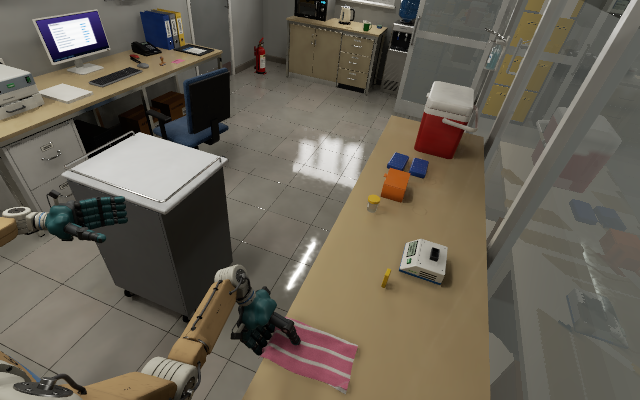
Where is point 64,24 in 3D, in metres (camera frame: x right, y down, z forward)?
(-1.981, -1.361, 2.600)

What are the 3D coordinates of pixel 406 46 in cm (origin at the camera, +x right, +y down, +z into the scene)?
(124.1, -220.2, 480.9)

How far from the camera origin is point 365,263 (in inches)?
52.82

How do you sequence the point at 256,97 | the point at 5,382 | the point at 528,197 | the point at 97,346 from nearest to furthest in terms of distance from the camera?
the point at 5,382 < the point at 528,197 < the point at 97,346 < the point at 256,97

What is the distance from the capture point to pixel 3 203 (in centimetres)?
245.3

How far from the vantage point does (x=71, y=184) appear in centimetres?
151.8

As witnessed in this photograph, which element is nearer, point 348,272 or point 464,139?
point 348,272

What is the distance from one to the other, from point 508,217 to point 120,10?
3.73 meters

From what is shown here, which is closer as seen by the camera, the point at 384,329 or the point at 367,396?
the point at 367,396

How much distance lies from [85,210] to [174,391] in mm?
806

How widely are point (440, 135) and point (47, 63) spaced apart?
3.11 meters

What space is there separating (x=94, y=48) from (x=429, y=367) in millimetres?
3424

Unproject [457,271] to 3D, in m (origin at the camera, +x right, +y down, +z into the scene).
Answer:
(0.555, 0.289, 1.353)

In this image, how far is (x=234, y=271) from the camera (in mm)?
943

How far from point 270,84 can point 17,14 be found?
302.1 cm

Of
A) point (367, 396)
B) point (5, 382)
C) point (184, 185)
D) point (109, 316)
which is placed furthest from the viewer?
point (109, 316)

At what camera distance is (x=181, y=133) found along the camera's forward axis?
2761mm

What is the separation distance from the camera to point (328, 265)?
131.6cm

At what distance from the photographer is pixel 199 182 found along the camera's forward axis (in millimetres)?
1551

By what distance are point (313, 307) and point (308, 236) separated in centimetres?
146.8

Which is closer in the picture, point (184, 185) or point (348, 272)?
point (348, 272)

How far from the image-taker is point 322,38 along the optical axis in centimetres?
484.6

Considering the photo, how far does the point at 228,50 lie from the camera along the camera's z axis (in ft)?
16.20
